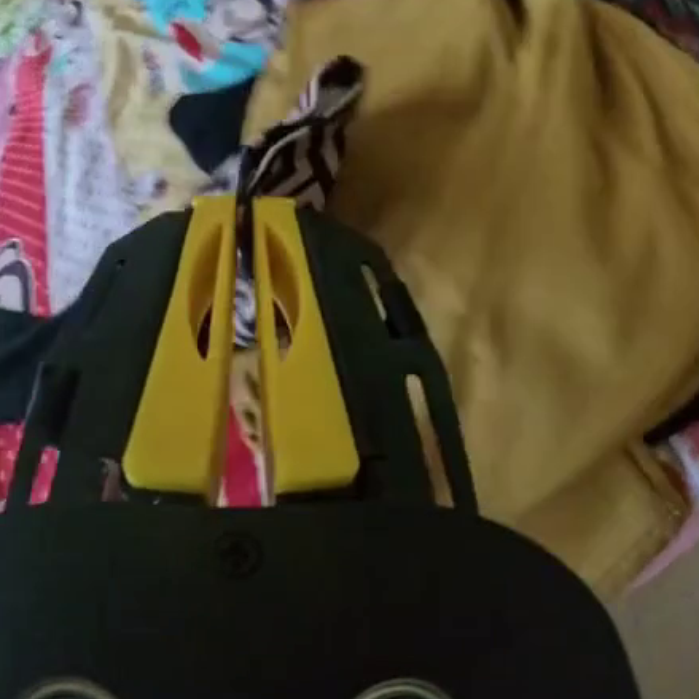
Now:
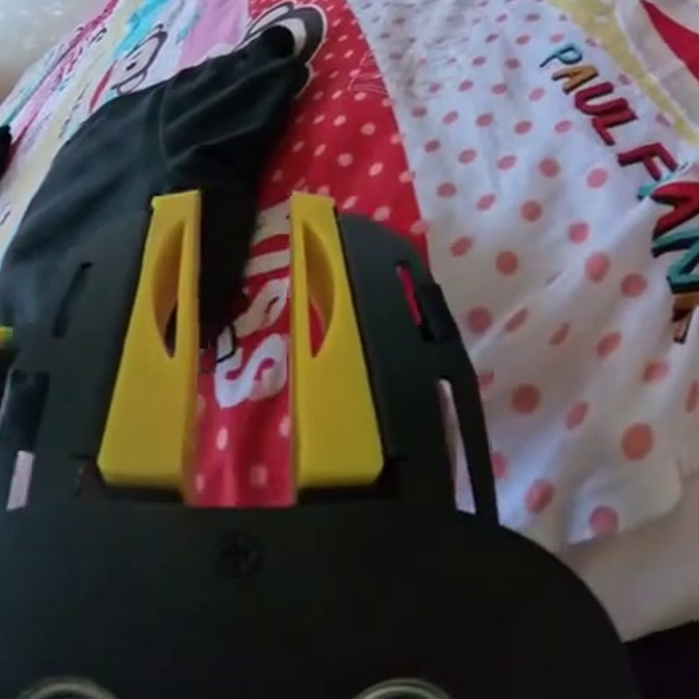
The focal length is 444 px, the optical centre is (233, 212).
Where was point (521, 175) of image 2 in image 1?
hidden
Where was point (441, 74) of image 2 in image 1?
hidden
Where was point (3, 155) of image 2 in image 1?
out of view
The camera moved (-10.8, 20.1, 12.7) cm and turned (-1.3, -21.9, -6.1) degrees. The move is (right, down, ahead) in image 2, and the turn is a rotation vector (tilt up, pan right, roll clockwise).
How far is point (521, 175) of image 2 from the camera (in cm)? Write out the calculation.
Same point in image 1: hidden, so can't triangulate
Depth ≈ 13.2 cm
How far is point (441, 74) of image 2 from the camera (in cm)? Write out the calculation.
Same point in image 1: hidden, so can't triangulate
Depth ≈ 19.6 cm
